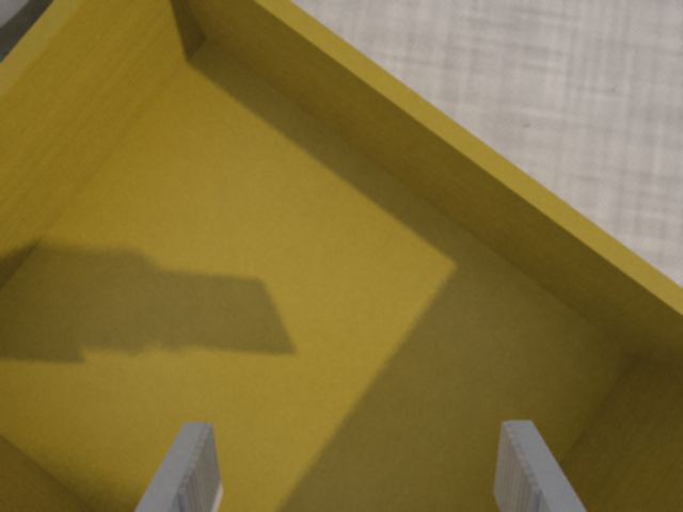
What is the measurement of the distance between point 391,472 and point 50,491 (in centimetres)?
12.1

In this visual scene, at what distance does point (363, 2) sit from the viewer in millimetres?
189

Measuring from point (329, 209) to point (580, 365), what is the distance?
0.113 m

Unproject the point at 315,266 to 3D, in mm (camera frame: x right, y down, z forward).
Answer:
(-10, 4, 178)

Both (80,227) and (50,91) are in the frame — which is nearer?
(50,91)

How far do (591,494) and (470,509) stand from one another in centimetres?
4.3

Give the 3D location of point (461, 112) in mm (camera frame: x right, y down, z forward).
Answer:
(48, -58, 186)

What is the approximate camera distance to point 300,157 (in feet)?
0.593

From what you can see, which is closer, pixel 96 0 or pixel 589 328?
pixel 96 0

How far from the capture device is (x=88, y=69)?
14.1cm

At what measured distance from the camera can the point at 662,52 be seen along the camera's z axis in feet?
0.623

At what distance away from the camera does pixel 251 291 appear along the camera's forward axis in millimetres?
176

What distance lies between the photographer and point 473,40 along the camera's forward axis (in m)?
0.189

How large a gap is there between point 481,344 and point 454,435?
0.036 metres

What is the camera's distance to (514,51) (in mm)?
189

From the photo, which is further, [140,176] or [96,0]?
[140,176]

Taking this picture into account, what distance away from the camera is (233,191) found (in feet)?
0.588
